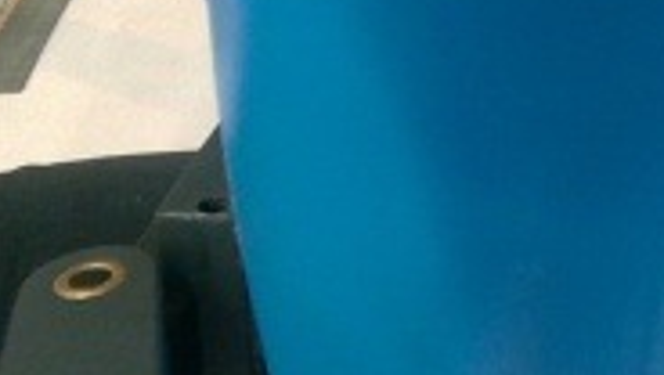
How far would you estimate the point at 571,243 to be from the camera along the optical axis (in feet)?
0.162

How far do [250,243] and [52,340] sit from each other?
1.9cm

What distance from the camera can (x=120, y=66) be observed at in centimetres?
143.7

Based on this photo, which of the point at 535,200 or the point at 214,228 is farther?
the point at 214,228

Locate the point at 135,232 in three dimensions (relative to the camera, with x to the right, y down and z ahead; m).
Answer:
(-0.091, 0.020, 0.390)

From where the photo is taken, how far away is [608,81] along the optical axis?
0.042 m

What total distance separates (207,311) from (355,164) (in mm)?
39

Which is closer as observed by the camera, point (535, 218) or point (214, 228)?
point (535, 218)

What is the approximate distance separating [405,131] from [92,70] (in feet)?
4.816

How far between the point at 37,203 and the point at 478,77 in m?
0.389

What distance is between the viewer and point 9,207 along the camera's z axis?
40.3cm

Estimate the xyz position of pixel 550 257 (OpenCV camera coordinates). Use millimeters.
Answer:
(14, 5, 50)

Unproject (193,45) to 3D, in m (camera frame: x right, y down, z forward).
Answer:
(-0.247, -0.260, 1.444)

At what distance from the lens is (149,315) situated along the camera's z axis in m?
0.074

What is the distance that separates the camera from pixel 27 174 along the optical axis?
1.383 feet

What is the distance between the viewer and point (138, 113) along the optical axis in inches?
52.74

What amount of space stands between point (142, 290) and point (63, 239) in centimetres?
33.1

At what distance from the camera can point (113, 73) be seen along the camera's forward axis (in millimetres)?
1424

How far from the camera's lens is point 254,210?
6.3 cm

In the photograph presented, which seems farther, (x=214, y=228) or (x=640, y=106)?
(x=214, y=228)

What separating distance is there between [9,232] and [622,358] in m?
0.379
